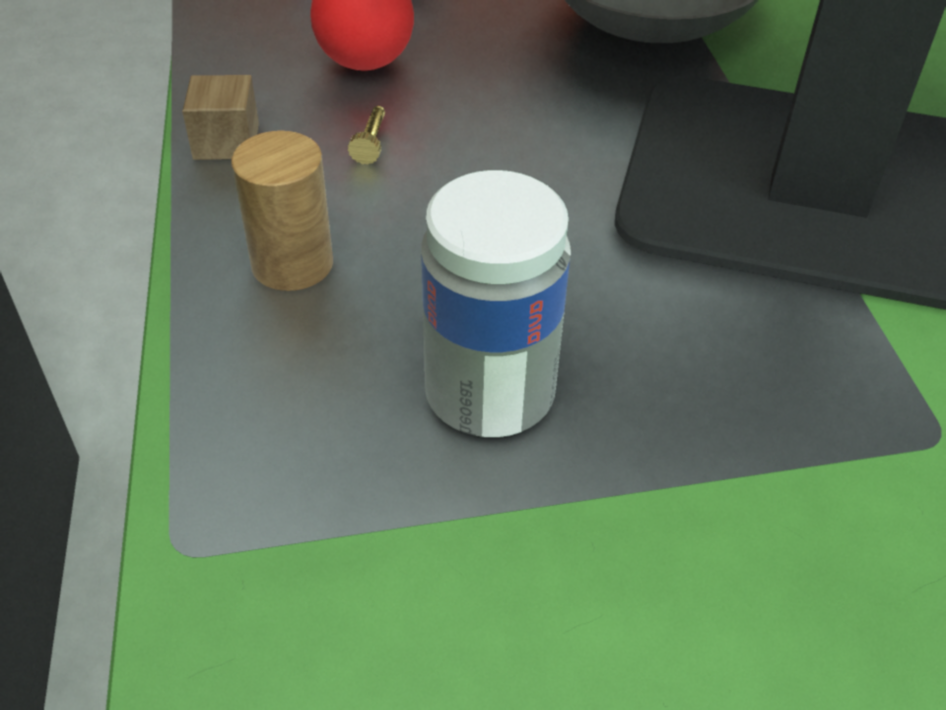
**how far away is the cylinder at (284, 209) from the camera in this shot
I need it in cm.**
about 53 centimeters

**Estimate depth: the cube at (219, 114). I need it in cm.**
about 62 centimeters

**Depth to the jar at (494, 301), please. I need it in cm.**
about 43 centimeters

